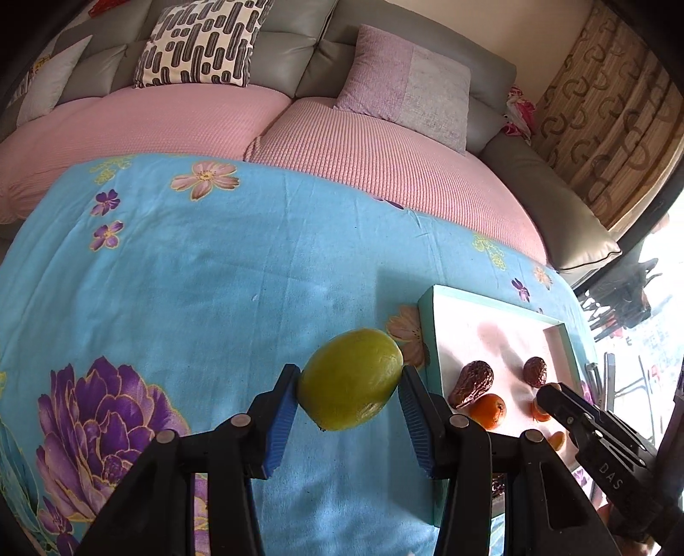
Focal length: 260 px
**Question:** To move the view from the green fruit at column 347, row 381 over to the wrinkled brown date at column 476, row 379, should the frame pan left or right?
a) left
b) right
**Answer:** b

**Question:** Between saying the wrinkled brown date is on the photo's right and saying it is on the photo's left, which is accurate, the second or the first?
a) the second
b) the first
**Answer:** b

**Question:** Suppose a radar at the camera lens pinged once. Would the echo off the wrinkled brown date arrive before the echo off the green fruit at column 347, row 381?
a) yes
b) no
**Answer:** b

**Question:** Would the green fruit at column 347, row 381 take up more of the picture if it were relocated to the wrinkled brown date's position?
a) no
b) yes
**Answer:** a

